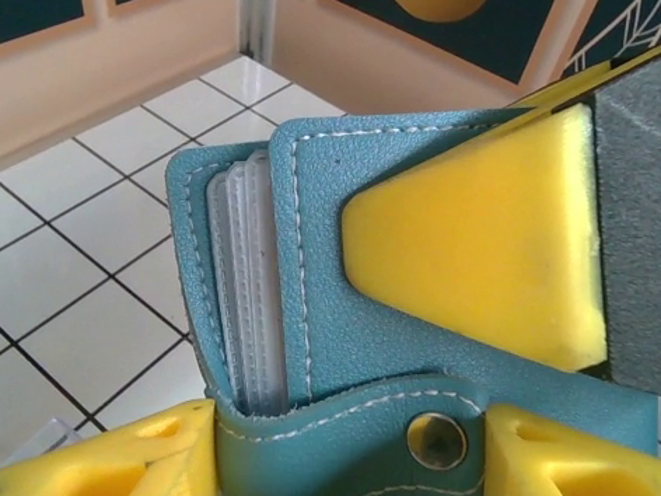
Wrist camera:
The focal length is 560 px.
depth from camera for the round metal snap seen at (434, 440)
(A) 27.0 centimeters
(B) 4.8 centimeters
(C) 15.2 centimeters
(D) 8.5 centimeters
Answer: D
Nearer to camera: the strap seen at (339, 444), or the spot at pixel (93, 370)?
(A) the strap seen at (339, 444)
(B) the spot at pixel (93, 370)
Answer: A
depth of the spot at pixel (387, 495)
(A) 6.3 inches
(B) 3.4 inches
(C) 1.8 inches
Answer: B
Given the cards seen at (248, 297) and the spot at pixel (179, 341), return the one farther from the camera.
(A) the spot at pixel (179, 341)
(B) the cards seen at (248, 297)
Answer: A
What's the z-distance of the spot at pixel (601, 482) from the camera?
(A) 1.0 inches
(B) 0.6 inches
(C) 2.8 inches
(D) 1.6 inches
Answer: C
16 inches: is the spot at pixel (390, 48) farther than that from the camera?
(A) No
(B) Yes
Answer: B
